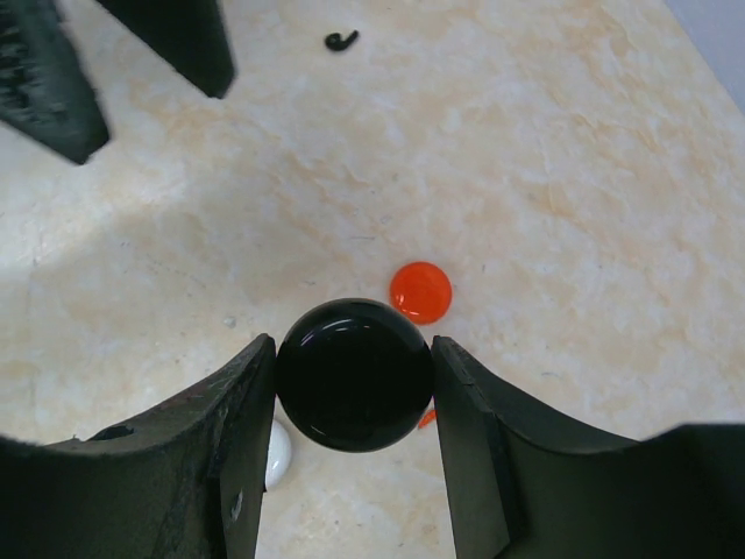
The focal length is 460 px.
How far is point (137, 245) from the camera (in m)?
0.34
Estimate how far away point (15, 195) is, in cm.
32.6
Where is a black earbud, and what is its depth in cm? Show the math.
Location: (340, 41)
Opposite edges: (325, 43), (355, 40)
Size in the image = √((355 − 325)² + (43 − 40)²) = 30 px
Real size ≈ 2.7 cm
Distance from the camera = focal length × real size / size in the image = 460 × 2.7 / 30 = 41.4 cm
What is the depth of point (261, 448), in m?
0.12
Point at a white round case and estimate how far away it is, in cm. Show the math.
Location: (277, 454)
Opposite edges: (276, 483), (283, 427)
Size in the image = √((283 − 276)² + (483 − 427)²) = 56 px
Real size ≈ 3.7 cm
Distance from the camera = focal length × real size / size in the image = 460 × 3.7 / 56 = 30.4 cm
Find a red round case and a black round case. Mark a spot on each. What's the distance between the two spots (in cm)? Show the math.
Red round case: at (420, 291), depth ≈ 34.7 cm
Black round case: at (354, 375), depth ≈ 13.2 cm
Gap across the image ≈ 4.6 cm
Depth gap = 34.7 − 13.2 = 21.5 cm
Distance = √(gap across the image² + depth gap²) = √(4.6² + 21.5²) = 22.0 cm
